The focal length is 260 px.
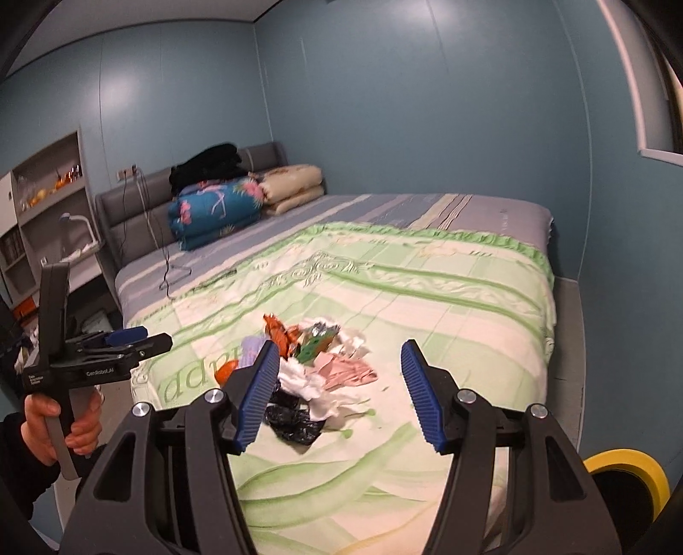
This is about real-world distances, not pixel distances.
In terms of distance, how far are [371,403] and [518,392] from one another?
21.5 centimetres

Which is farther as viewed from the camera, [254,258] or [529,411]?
[254,258]

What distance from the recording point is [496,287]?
1.577 ft

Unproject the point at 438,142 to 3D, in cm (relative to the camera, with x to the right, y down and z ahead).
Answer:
(62.9, -86.9, 144.9)

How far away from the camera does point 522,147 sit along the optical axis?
1107mm

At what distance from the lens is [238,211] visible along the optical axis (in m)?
1.594

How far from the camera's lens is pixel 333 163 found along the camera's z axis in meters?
2.086

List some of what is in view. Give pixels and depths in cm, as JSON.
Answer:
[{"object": "black bag", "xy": [293, 421], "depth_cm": 29.9}]

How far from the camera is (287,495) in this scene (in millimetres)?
214

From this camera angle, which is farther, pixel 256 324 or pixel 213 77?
pixel 213 77

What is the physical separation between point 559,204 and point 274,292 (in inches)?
62.32

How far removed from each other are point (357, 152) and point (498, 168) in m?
1.071

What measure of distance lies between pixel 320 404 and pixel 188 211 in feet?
4.775

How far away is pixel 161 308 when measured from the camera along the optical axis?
714 millimetres

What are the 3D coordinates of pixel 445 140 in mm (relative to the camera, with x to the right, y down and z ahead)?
(663, -874, 1416)

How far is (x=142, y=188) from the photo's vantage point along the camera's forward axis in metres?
1.486

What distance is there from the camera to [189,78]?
1.555 meters

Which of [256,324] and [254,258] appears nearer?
[256,324]
